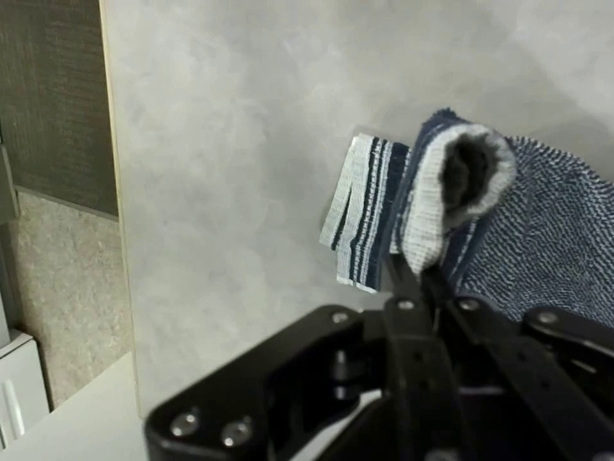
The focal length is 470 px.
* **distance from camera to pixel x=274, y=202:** 0.505 m
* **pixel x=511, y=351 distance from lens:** 0.098 m
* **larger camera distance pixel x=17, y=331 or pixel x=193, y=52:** Pixel x=17, y=331
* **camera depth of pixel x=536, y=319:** 0.118 m
